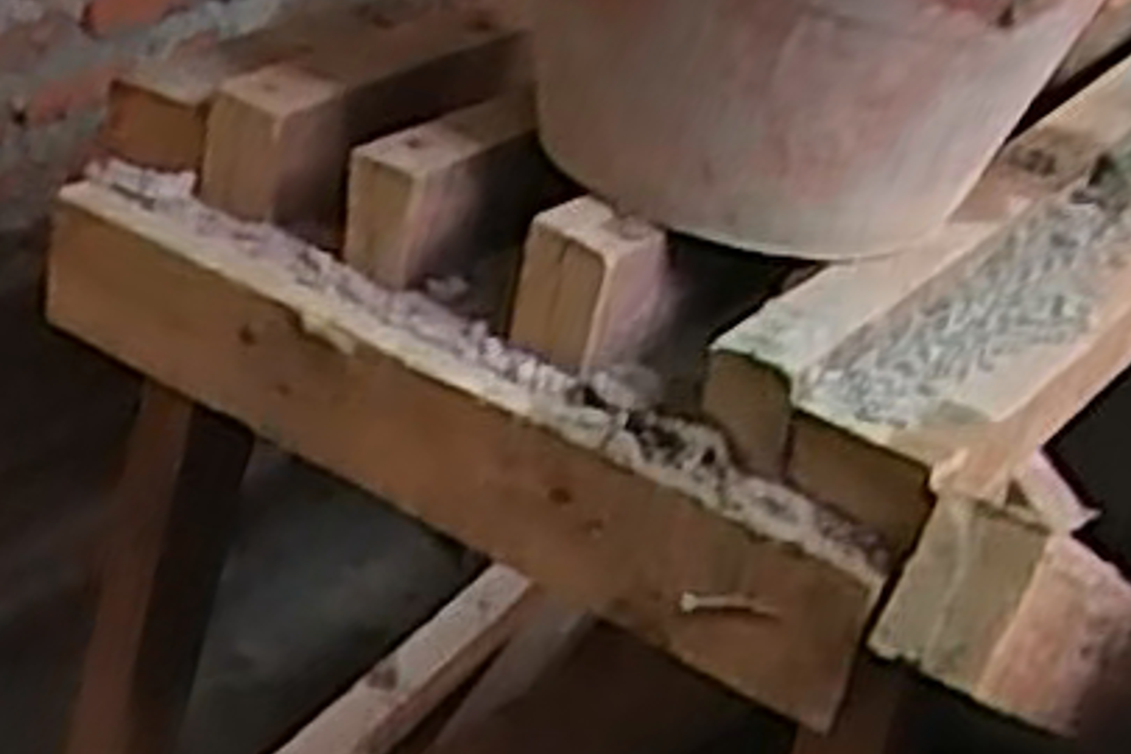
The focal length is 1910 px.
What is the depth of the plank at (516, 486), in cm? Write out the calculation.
Edge pixels: (52, 212), (860, 644)
Real span: about 34.7 cm
Apparent span = sqrt((860 - 52)^2 + (644 - 212)^2) = 916 px
Distance = focal length * real span / apparent span = 1910 * 34.7 / 916 = 72.4 cm
